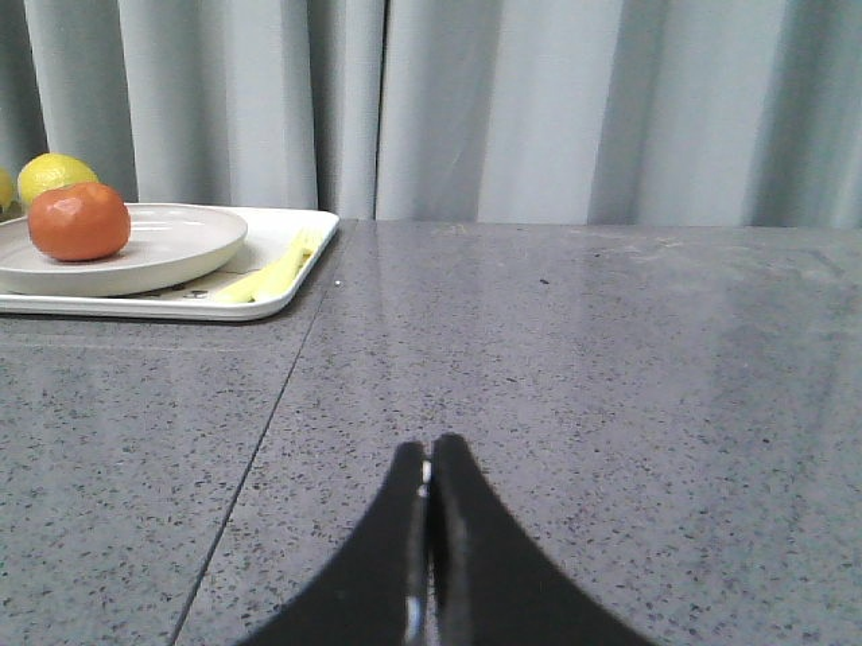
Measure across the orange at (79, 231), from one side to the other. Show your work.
True size ≈ 5.9 cm
Opposite edges: (79, 183), (79, 260)
Apparent size = 260 - 183 = 77 px
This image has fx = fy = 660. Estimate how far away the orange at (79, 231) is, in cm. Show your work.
Distance = focal length * true size / apparent size = 660 * 5.9 / 77 = 50.6 cm
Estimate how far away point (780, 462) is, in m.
0.303
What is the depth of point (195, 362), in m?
0.381
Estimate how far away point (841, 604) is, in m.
0.224
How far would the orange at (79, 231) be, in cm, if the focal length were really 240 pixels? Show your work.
Distance = focal length * true size / apparent size = 240 * 5.9 / 77 = 18.4 cm
